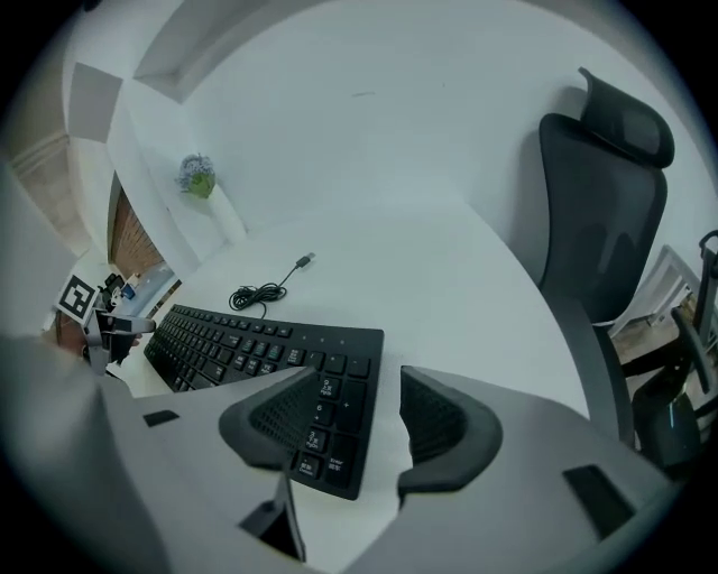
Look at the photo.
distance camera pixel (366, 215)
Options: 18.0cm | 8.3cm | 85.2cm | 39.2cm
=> 39.2cm
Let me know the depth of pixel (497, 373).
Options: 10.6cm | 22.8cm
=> 10.6cm
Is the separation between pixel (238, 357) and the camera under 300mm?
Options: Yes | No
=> Yes
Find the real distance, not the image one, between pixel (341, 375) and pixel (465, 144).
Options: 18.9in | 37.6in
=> 18.9in
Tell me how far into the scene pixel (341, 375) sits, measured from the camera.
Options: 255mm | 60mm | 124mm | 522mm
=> 124mm
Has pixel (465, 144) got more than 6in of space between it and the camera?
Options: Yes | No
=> Yes
